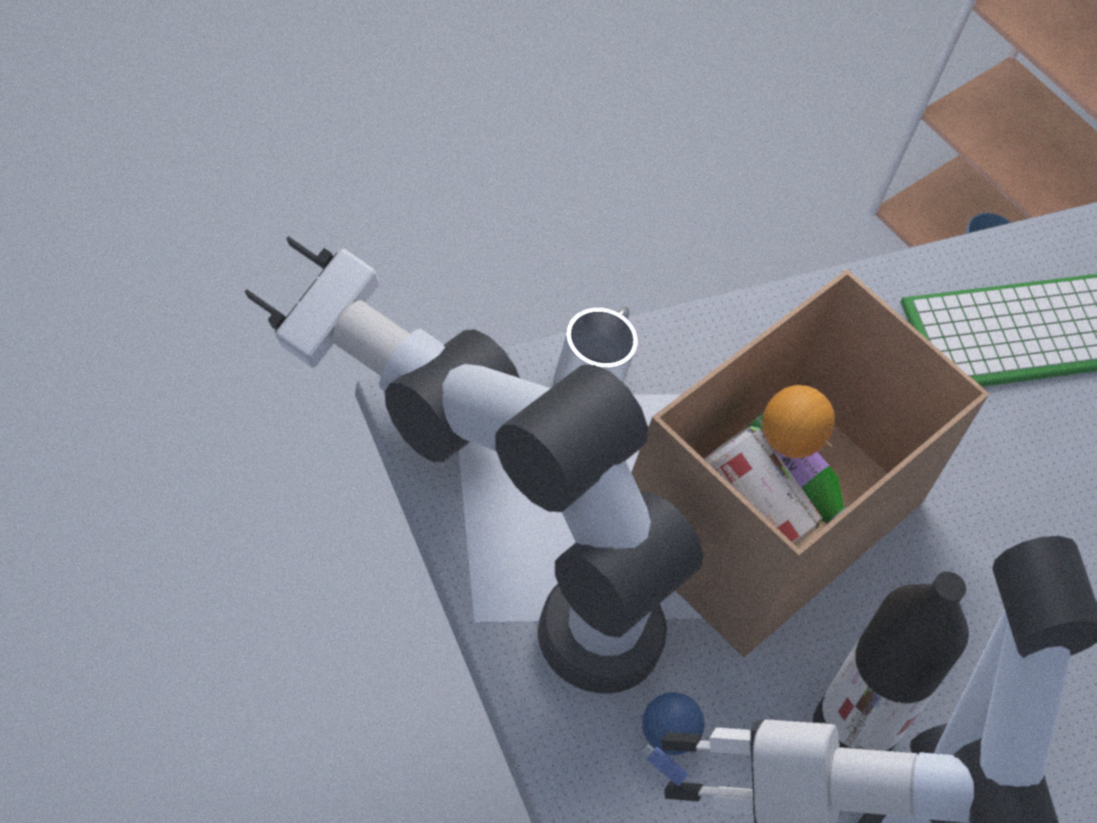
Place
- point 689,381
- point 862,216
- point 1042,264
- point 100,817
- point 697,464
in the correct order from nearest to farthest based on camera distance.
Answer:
1. point 697,464
2. point 689,381
3. point 1042,264
4. point 100,817
5. point 862,216

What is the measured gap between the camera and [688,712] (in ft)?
6.77

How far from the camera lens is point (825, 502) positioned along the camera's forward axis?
7.163 feet

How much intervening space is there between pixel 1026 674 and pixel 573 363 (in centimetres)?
76.1

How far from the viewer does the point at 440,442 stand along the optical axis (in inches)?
84.82

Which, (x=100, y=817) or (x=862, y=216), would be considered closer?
(x=100, y=817)

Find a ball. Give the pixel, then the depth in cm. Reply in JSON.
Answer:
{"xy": [671, 719], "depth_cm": 205.9}

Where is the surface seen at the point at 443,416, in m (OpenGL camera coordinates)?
(-0.107, -0.005, -2.129)

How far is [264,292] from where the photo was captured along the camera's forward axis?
326.3cm

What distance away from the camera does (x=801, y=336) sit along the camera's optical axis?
2.24 m

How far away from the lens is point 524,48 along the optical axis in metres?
3.64

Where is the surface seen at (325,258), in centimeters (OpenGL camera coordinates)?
(-23.7, 16.3, -222.6)

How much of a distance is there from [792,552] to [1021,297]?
645 mm

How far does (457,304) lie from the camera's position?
10.860ft

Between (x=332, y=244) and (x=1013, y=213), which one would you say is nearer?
(x=332, y=244)

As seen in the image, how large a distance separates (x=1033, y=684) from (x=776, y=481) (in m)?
0.54

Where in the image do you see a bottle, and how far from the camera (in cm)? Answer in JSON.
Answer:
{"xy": [897, 664], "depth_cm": 195.0}

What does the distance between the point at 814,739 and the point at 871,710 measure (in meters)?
0.32

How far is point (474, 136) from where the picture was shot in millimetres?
3507
